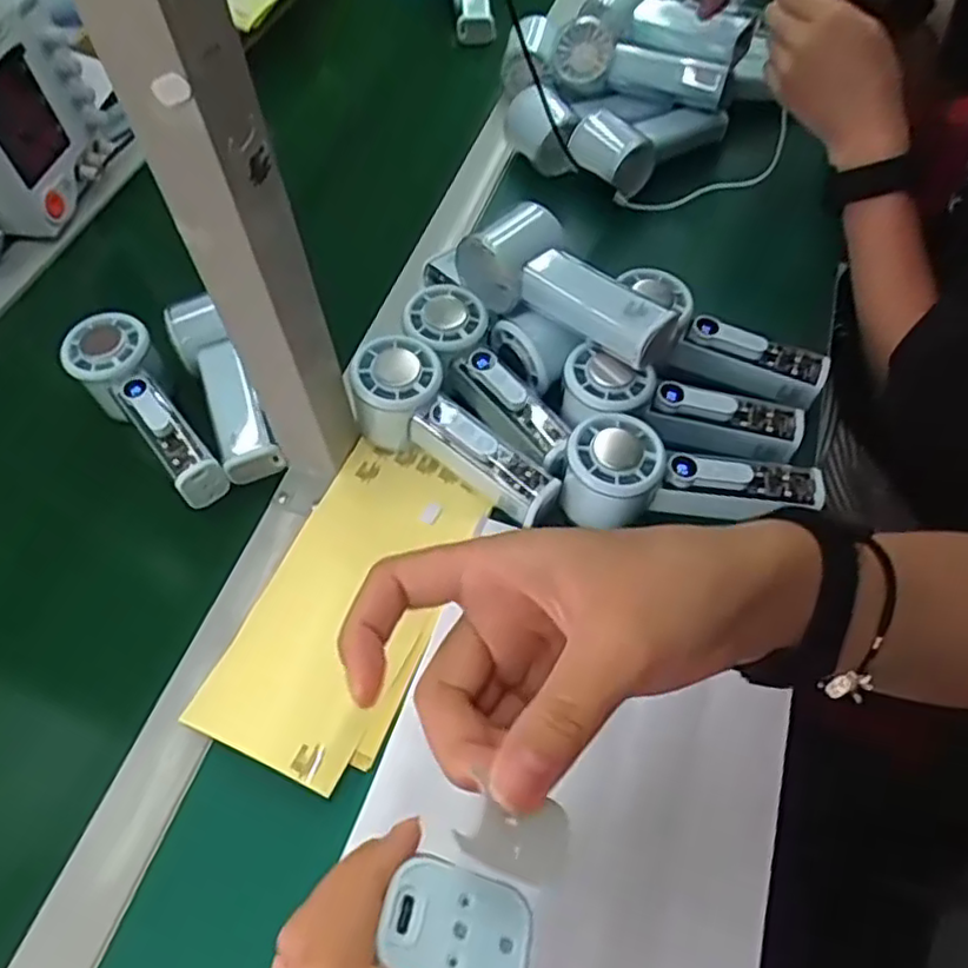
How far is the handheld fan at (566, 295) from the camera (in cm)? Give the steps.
Edge pixels: (485, 228), (654, 363)
Physical size ≈ 14.2 cm
Size in pixels = √((654 - 485)² + (363 - 228)²) = 216 px
Focal length ≈ 740 px
Distance from the camera = focal length × physical size / size in pixels = 740 × 14.2 / 216 = 48.6 cm
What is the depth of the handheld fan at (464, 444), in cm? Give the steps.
Edge pixels: (360, 348), (531, 526)
Physical size ≈ 16.1 cm
Size in pixels = √((531 - 360)² + (526 - 348)²) = 247 px
Distance from the camera = focal length × physical size / size in pixels = 740 × 16.1 / 247 = 48.2 cm
